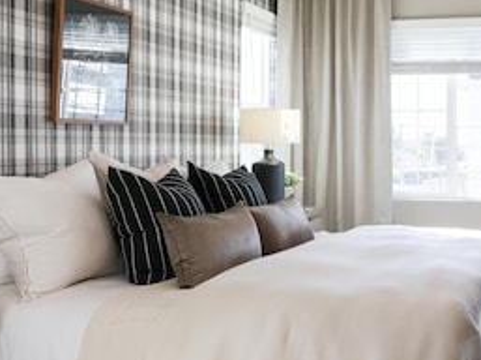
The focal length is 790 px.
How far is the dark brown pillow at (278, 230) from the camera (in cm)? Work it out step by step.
Opposite edges: (258, 232), (308, 218)
True size ≈ 22.9 cm
Size in pixels = √((308 − 258)² + (232 − 218)²) = 52 px
Distance = focal length × true size ÷ size in pixels = 790 × 22.9 ÷ 52 = 347.9 cm
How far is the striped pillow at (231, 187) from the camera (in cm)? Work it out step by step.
Opposite edges: (188, 181), (262, 189)
True size ≈ 33.4 cm
Size in pixels = √((262 − 188)² + (189 − 181)²) = 74 px
Distance = focal length × true size ÷ size in pixels = 790 × 33.4 ÷ 74 = 356.6 cm
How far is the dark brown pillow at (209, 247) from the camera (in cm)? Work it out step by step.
Opposite edges: (167, 253), (257, 227)
True size ≈ 33.4 cm
Size in pixels = √((257 − 167)² + (253 − 227)²) = 94 px
Distance = focal length × true size ÷ size in pixels = 790 × 33.4 ÷ 94 = 280.7 cm
